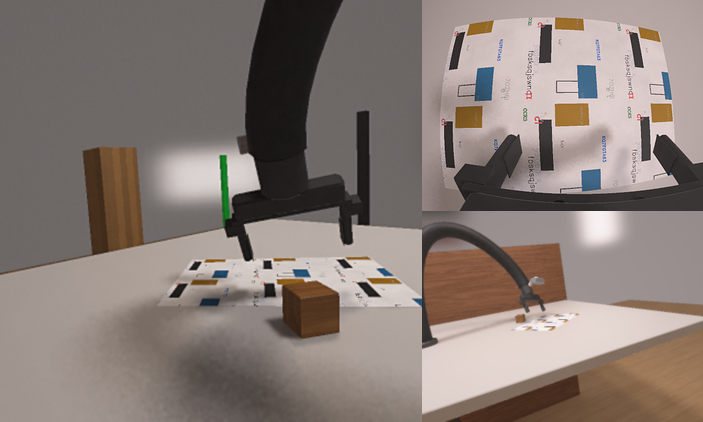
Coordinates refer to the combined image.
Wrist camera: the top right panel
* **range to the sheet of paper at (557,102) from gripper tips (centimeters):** 7
